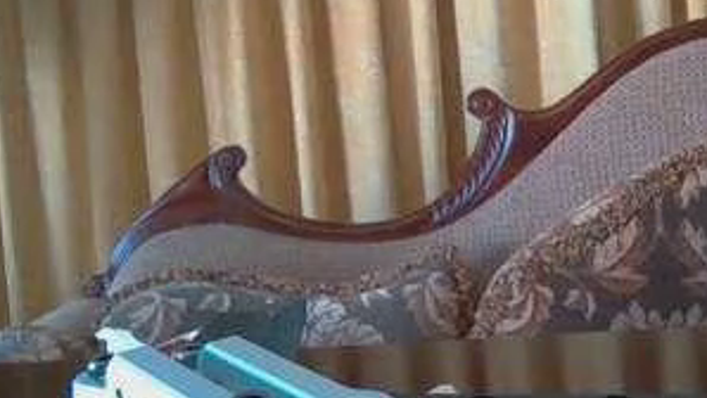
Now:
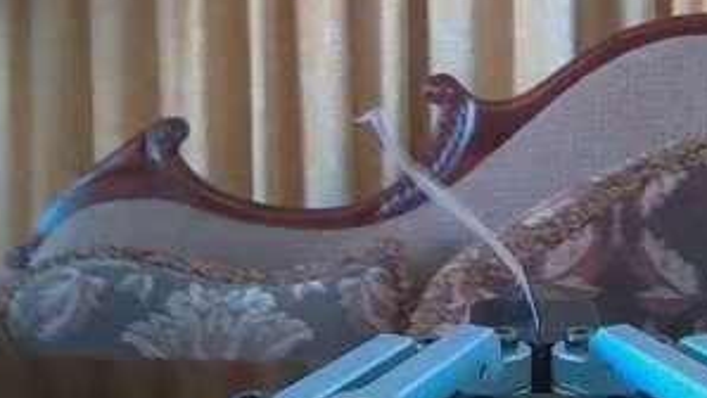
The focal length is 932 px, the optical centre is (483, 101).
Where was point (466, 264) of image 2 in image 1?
[521, 262]
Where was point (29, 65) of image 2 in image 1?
[80, 105]
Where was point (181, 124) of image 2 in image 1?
[239, 151]
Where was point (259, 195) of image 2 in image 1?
[309, 213]
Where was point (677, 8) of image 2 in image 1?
[692, 11]
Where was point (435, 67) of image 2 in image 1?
[470, 82]
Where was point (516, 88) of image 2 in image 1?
[546, 97]
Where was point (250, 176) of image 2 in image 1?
[298, 196]
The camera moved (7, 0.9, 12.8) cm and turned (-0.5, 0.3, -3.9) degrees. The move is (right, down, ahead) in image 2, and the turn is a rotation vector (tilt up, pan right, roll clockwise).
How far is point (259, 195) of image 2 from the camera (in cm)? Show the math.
Match in image 1: (309, 213)
Lens distortion: small
Without the rotation = (309, 213) rotated by (0.5, -0.3, 3.9) degrees = (297, 193)
Disparity in x = 297 − 259 = 38 px
Pixels from centre = 297 − 483 = -186 px
Depth = (focal length × move right − pixels from centre × move ahead) ÷ disparity = (932 × 7 − (-186) × 12.8) ÷ 38 = (6524 − (-2380.8)) ÷ 38 = 8904.8 ÷ 38 = 234.3 cm
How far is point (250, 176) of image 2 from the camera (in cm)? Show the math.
Match in image 1: (298, 196)
Lens distortion: small
Without the rotation = (298, 196) rotated by (0.5, -0.3, 3.9) degrees = (287, 175)
Disparity in x = 287 − 250 = 37 px
Pixels from centre = 287 − 483 = -196 px
Depth = (focal length × move right − pixels from centre × move ahead) ÷ disparity = (932 × 7 − (-196) × 12.8) ÷ 37 = (6524 − (-2508.8)) ÷ 37 = 9032.8 ÷ 37 = 244.1 cm
